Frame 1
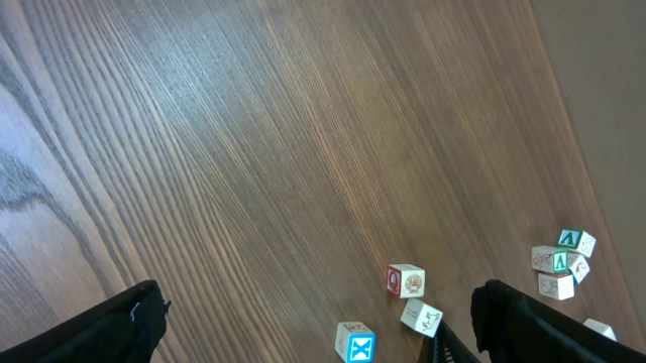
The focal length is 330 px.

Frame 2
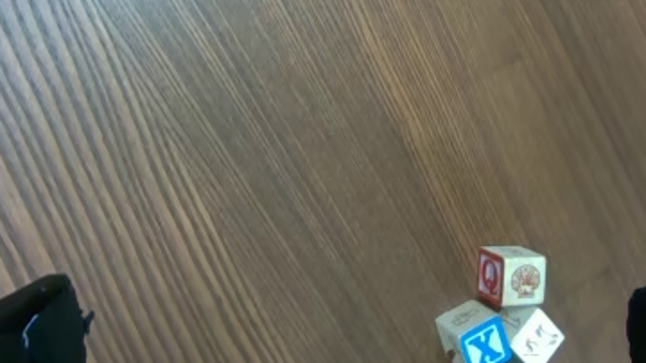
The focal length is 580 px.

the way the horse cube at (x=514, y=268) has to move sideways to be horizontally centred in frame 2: left.
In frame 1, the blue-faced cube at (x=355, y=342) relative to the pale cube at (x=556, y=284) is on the left.
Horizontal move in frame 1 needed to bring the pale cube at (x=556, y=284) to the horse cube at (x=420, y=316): left.
